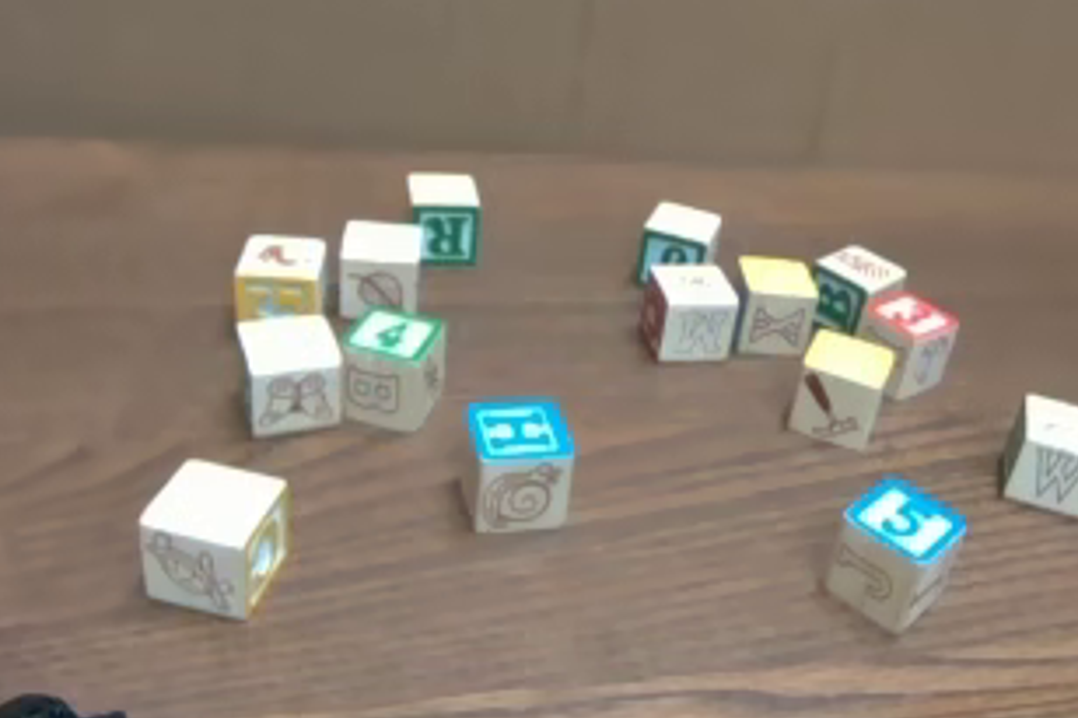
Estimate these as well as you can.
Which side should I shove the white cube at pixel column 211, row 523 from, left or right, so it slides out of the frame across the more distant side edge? Left.
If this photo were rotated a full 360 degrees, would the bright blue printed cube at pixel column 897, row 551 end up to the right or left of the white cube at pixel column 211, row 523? Right.
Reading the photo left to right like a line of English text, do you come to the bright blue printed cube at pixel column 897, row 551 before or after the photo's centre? After.
